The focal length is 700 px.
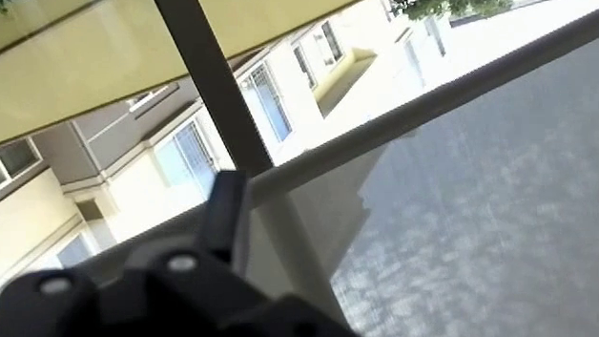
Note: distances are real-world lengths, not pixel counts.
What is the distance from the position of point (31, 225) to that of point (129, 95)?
0.24 m

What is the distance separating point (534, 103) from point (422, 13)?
22.4 cm

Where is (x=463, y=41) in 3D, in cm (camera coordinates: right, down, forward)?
(26.3, -20.5, 111.2)

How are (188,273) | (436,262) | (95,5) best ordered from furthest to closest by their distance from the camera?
(436,262), (95,5), (188,273)

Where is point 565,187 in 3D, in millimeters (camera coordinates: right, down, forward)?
(403, 28, 1065)

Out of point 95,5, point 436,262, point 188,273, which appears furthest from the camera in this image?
point 436,262

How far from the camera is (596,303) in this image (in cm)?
113.9

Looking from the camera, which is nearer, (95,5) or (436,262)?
(95,5)

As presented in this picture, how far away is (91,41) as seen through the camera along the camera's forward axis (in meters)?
0.96

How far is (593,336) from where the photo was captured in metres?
1.16

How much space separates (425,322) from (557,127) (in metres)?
0.35

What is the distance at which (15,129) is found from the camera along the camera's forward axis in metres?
0.98

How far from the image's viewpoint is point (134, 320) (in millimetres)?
112

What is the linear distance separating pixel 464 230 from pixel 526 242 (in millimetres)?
111

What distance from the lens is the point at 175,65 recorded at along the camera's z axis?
985 mm

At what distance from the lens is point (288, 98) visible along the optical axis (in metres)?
1.03

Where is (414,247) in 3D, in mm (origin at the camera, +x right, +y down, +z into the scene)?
(168, 115, 1031)

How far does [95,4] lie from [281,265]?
1.449 feet

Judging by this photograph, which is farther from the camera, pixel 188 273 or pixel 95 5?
pixel 95 5

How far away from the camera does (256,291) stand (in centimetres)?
10.7

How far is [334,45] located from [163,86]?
261mm

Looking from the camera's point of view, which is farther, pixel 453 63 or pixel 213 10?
pixel 453 63

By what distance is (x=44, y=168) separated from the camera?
100.0 centimetres
